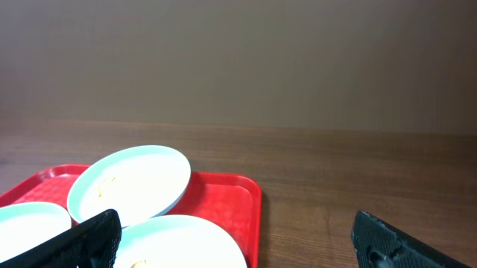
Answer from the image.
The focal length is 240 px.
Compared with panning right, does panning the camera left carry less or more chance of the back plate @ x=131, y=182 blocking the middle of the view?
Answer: more
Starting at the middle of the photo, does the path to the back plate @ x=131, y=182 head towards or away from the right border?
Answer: away from
